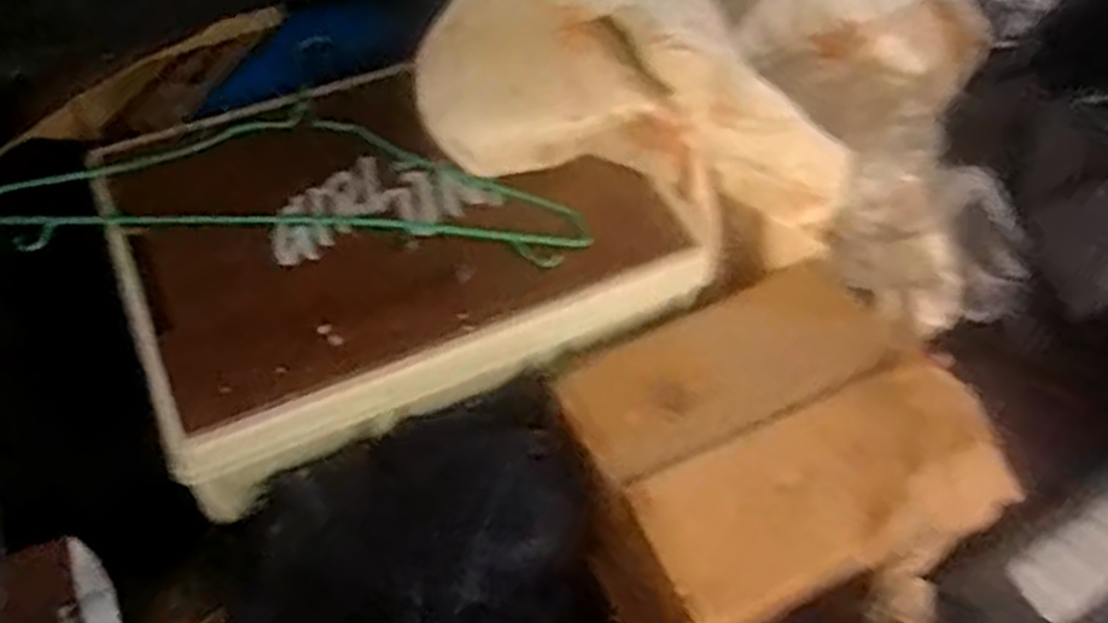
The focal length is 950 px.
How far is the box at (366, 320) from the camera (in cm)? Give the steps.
Opposite edges: (171, 474), (691, 228)
True span ~ 45.3 cm
Span in pixels = sqrt((691 - 171)**2 + (474 - 228)**2) = 575 px
Depth = focal length * true span / span in pixels = 950 * 45.3 / 575 = 74.8 cm
